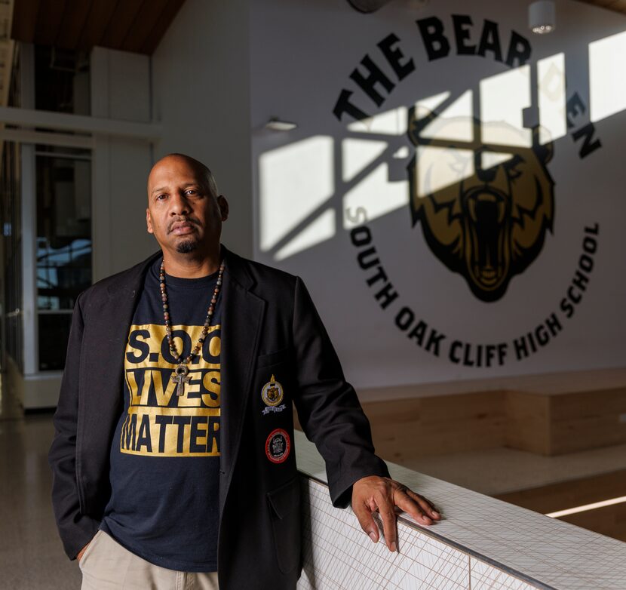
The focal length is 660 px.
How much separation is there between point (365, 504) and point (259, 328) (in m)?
0.45

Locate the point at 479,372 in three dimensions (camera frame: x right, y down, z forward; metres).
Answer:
(1.43, 0.66, 5.72)

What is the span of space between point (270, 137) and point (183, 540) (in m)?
3.70

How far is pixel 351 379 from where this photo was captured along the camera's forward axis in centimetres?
507

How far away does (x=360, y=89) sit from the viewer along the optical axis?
16.8ft

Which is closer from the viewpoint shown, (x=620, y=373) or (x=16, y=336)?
(x=620, y=373)

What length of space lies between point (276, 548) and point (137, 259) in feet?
21.0

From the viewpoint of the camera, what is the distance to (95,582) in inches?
58.5

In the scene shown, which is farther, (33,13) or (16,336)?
(16,336)

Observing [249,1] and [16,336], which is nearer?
[249,1]

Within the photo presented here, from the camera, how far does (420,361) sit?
17.8 ft

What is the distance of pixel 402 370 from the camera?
210 inches

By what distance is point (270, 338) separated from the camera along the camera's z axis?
5.06 ft

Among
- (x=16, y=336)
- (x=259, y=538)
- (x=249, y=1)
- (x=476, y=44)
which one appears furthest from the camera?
(x=16, y=336)

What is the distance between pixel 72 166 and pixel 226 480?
6.91 metres

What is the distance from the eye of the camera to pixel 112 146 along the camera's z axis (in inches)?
288

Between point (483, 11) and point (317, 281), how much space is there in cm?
289

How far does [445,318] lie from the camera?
5.57 m

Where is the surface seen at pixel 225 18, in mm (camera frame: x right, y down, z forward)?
(-671, -2129, 5121)

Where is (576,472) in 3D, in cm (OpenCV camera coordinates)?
(172, 116, 433)

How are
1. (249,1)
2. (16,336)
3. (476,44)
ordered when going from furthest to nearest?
(16,336), (476,44), (249,1)

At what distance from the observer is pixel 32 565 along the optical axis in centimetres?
310

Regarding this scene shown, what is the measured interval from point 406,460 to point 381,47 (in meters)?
3.17
